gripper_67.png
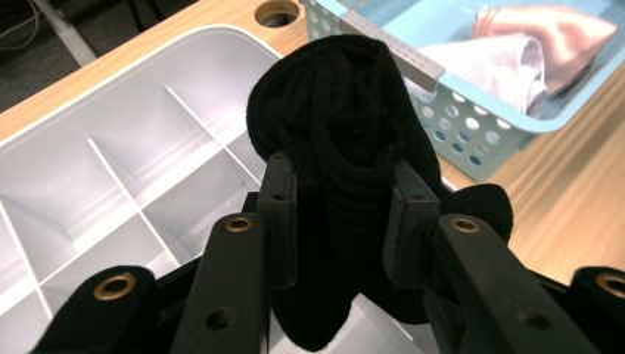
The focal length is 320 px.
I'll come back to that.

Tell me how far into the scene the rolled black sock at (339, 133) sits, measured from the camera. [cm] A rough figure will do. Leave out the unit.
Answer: 9
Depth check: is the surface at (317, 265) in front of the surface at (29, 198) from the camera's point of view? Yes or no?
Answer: Yes
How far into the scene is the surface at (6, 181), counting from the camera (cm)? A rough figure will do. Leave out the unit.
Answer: 19
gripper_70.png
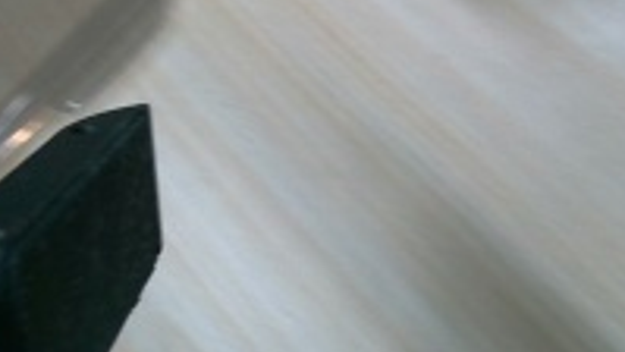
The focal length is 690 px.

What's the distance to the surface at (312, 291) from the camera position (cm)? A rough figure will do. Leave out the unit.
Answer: 17
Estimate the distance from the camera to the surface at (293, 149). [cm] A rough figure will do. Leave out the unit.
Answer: 18
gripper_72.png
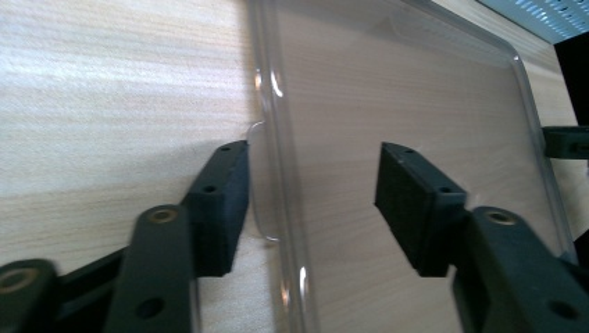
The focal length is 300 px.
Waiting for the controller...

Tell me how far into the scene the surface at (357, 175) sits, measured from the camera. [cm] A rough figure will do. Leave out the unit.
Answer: 14
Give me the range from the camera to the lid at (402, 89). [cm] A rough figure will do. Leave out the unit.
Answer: 18
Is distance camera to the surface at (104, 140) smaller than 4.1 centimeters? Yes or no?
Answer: No
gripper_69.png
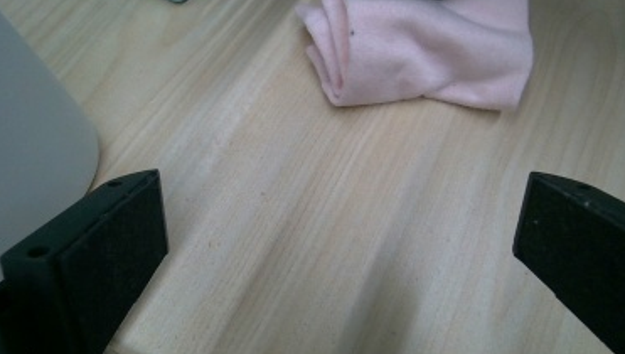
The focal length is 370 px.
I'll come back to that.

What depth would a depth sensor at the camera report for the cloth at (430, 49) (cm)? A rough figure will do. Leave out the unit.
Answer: 15
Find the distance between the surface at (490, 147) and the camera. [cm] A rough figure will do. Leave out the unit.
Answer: 16
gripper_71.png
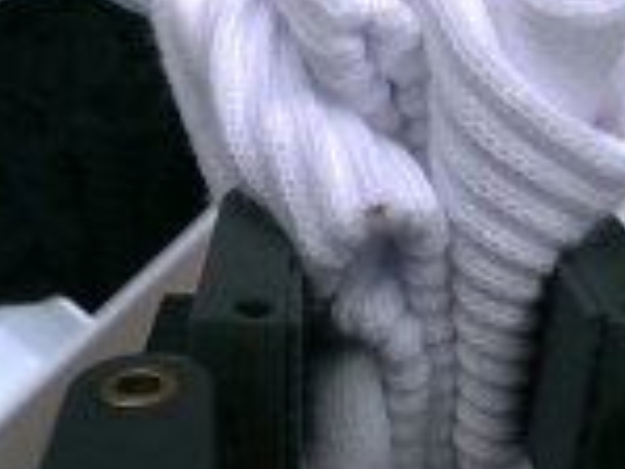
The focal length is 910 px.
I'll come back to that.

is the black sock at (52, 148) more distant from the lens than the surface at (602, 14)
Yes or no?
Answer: Yes
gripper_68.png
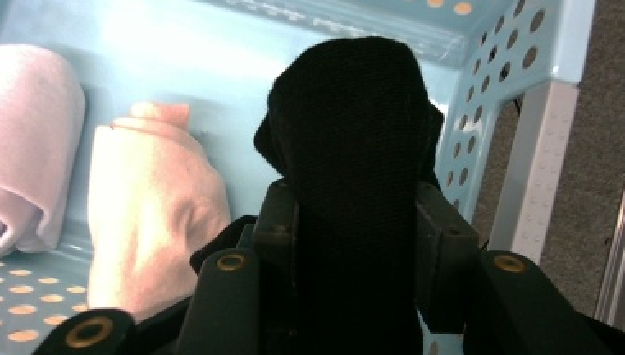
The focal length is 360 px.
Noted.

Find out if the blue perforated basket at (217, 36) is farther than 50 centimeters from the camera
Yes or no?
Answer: No
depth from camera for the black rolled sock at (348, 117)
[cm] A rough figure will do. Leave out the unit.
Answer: 8
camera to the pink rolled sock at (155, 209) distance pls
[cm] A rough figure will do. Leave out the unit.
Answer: 15
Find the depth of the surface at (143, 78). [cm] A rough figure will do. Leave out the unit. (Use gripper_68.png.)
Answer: 21
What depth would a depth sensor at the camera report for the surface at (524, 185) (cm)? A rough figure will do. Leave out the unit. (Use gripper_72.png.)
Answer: 26
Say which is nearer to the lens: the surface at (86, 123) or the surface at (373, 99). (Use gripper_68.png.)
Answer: surface at (373, 99)
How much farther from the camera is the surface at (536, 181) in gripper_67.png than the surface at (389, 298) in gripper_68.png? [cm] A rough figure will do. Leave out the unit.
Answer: 16
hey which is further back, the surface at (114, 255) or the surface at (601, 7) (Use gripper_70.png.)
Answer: surface at (601, 7)
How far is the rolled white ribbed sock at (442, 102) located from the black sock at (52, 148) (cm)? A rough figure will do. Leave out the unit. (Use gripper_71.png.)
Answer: 13
